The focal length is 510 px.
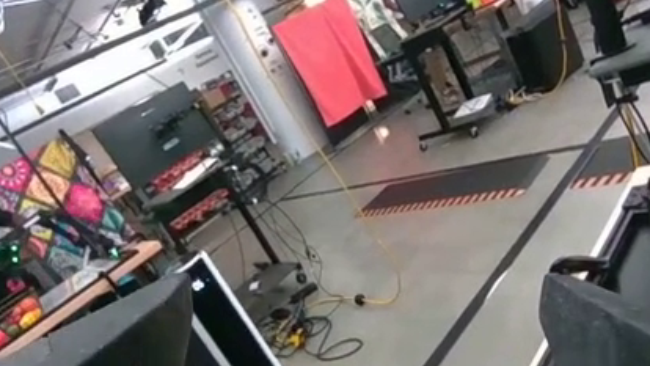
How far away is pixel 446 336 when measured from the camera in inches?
86.19

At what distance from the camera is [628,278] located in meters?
0.663

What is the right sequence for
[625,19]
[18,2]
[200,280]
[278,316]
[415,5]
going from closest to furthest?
[625,19] → [200,280] → [278,316] → [415,5] → [18,2]

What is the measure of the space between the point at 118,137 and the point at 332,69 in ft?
9.509

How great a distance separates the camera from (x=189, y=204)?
10.783ft

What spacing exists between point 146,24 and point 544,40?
12.571 ft

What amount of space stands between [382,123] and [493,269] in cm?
402.9

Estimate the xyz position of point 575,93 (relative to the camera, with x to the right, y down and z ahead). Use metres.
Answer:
(1.960, -0.698, 4.006)

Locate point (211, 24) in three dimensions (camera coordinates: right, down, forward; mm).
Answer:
(-1222, -1694, 5516)

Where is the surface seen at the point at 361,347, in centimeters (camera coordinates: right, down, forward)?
(17.9, 80.3, 244.2)

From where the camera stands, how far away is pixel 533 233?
2560 mm

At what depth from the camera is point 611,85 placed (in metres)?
1.079

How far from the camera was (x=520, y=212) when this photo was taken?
9.232ft

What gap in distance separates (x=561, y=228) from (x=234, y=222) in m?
3.476

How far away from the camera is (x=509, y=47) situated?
14.528 feet

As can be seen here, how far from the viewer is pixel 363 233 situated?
370.7 cm

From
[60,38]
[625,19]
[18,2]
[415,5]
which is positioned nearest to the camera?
[625,19]

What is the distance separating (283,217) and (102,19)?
278.5 centimetres

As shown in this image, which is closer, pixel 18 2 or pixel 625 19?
pixel 625 19

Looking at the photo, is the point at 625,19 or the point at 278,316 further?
the point at 278,316

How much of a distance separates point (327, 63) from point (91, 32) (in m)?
2.443

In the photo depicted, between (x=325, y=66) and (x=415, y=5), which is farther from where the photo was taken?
(x=325, y=66)

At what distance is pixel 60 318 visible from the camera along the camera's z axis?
7.468 feet
